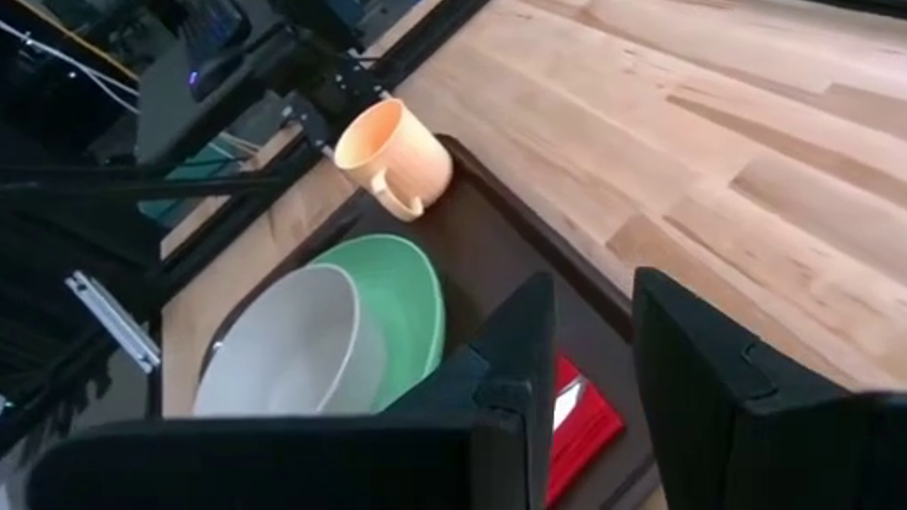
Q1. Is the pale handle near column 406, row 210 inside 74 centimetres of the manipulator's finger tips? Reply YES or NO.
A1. YES

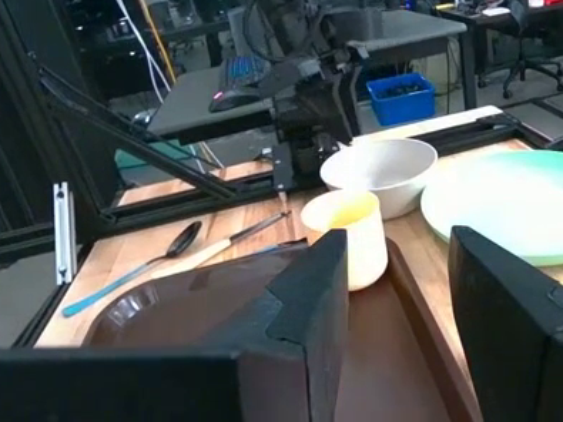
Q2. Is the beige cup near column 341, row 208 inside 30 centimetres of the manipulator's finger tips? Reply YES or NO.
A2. NO

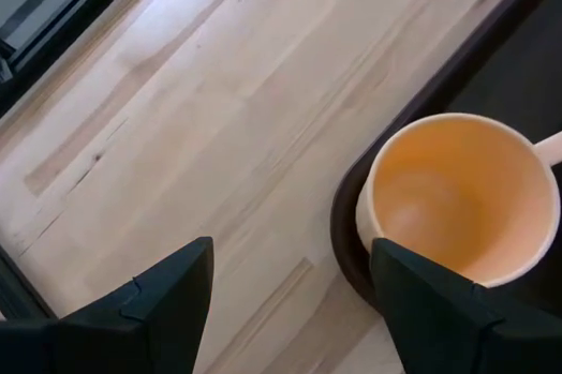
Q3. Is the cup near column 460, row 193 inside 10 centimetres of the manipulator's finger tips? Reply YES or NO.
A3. NO

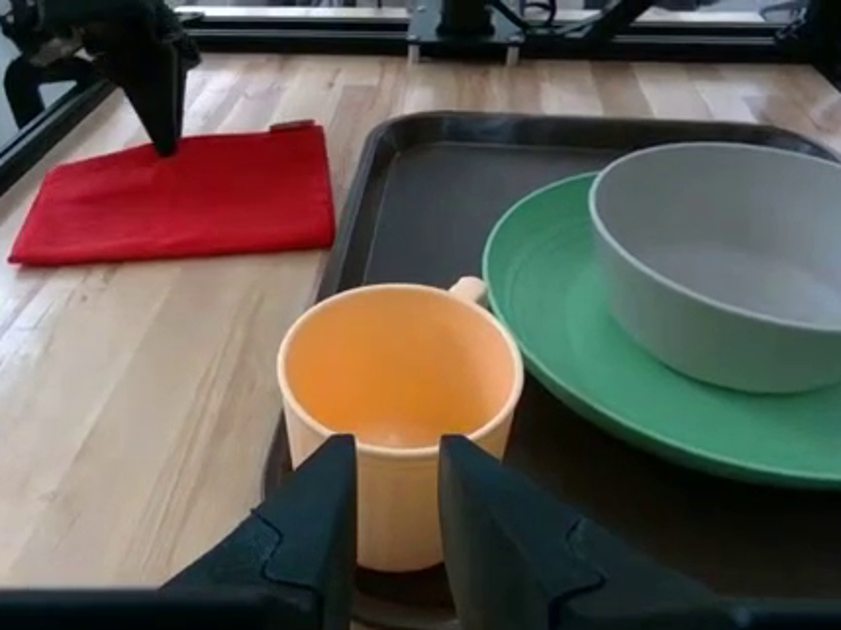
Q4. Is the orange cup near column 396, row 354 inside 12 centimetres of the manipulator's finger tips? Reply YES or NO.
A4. NO

